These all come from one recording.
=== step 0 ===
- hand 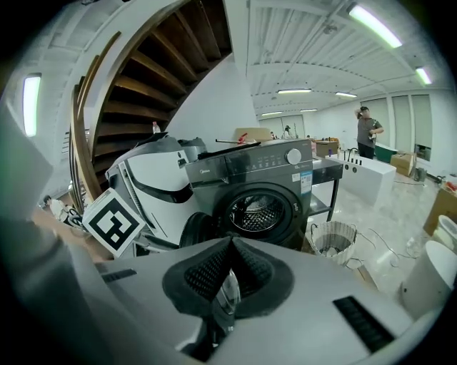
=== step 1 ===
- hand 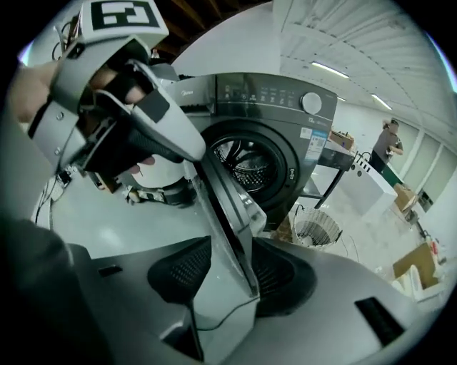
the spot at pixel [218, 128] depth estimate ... 35cm
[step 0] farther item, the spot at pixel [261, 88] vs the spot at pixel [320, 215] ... The spot at pixel [261, 88]
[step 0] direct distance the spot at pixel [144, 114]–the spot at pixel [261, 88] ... 402cm
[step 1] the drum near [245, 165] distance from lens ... 97cm
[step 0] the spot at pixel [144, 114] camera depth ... 118cm
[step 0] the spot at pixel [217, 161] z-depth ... 47cm
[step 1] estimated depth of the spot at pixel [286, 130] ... 31cm
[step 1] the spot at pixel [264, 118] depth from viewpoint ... 30cm
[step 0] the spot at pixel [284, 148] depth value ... 42cm
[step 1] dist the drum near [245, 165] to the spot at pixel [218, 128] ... 65cm
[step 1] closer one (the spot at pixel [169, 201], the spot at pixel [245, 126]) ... The spot at pixel [245, 126]
